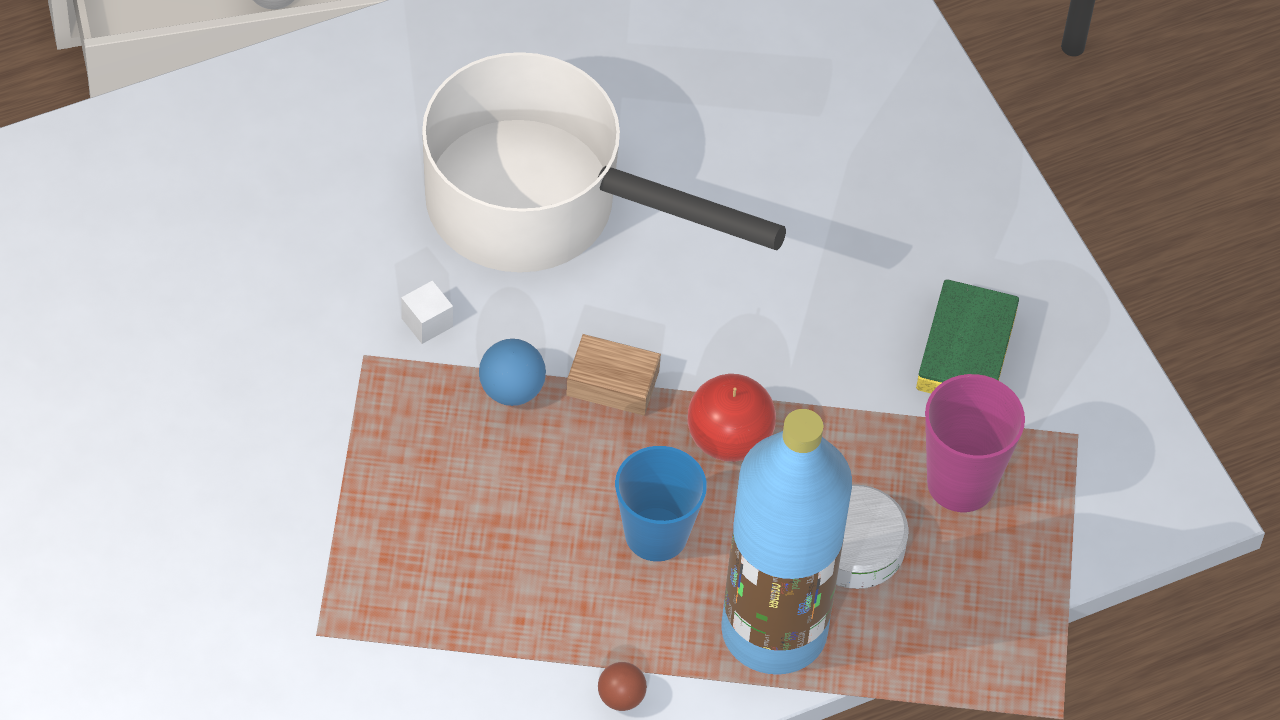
* **depth reading for the block seen at [613, 374]:** 3.51 metres
* **the cup seen at [659, 500] to the block seen at [613, 374] dist:** 0.12 metres
* **the cup seen at [659, 500] camera range:** 3.46 metres
